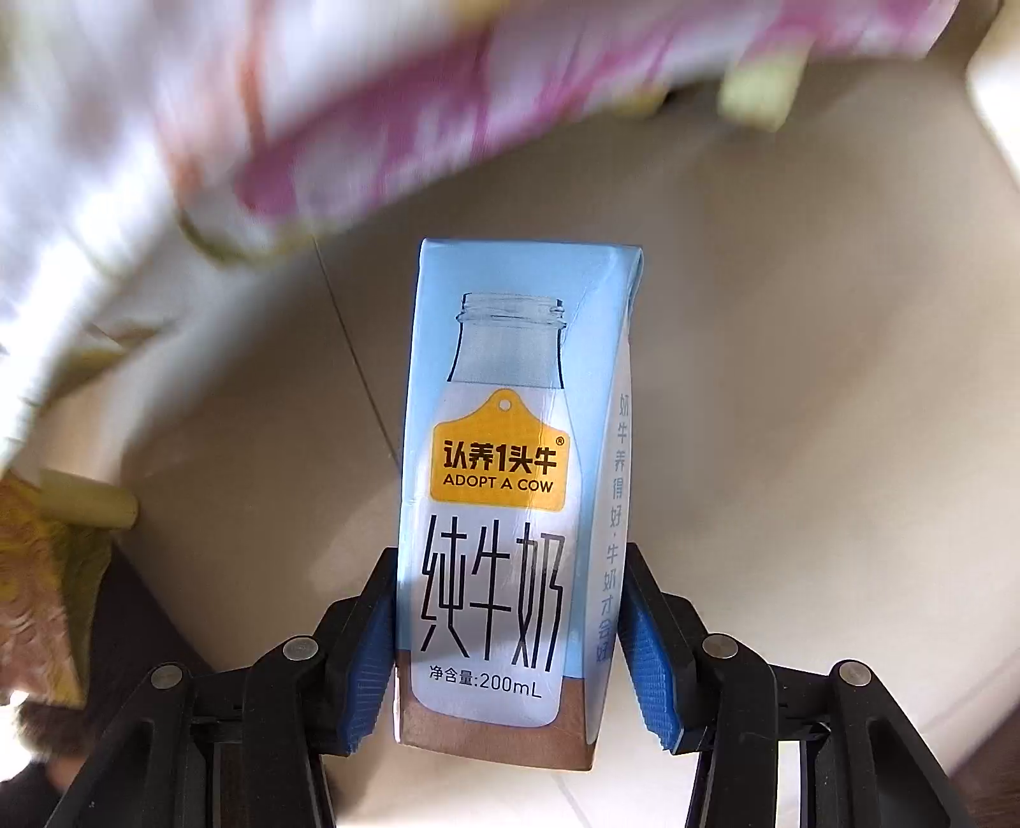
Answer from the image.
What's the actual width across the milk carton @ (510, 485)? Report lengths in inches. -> 1.8 inches
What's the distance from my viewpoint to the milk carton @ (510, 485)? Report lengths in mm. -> 91 millimetres
